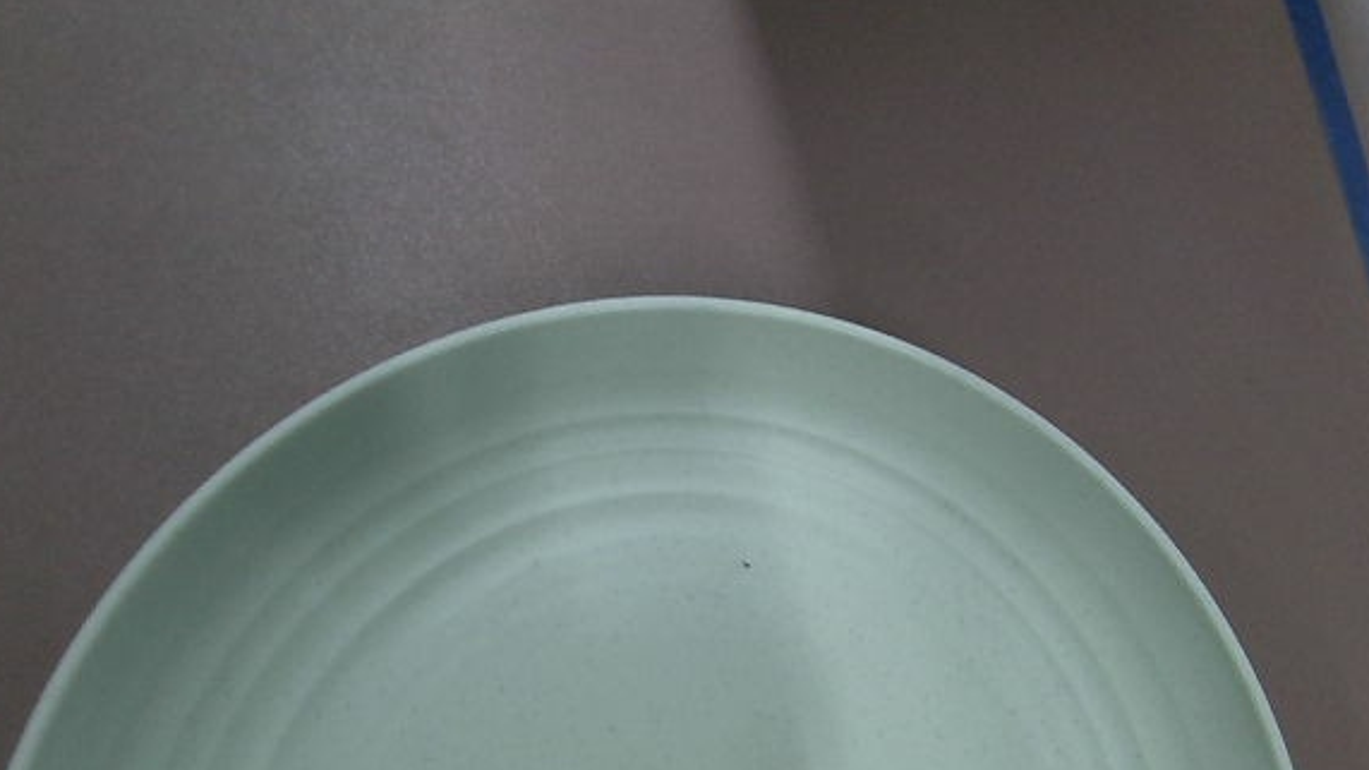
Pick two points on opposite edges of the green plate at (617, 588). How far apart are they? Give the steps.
Physical span ≈ 21.3 cm
Edge pixels: (41, 701), (1264, 701)
Span in pixels = 1264 - 41 = 1223 px
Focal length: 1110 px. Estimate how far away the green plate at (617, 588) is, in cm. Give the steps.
Distance = focal length × physical span / span in pixels = 1110 × 21.3 / 1223 = 19.3 cm
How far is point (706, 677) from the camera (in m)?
0.21
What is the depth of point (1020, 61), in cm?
26.5
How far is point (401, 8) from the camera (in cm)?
23.5
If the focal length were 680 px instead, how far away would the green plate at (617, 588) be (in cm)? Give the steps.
Distance = focal length × physical span / span in pixels = 680 × 21.3 / 1223 = 11.8 cm
